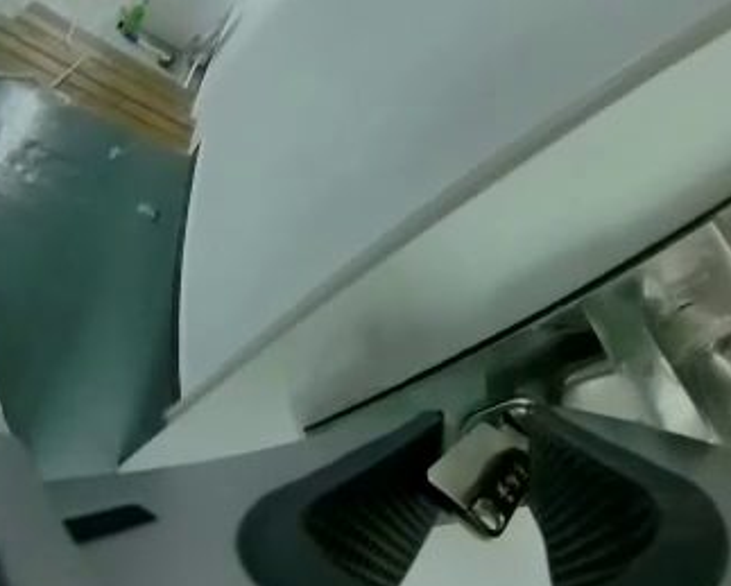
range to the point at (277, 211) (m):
0.667
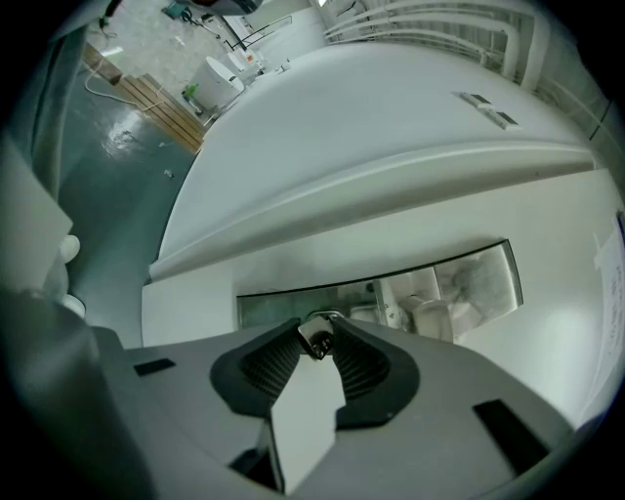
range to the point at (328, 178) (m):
0.260
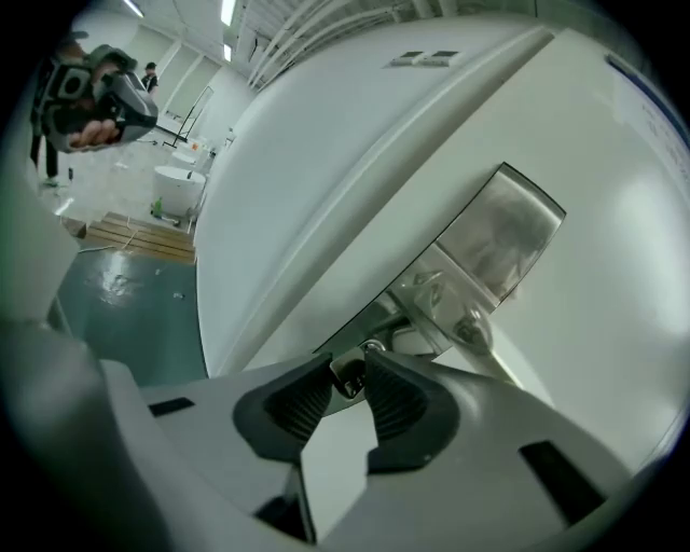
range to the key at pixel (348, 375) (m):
0.101
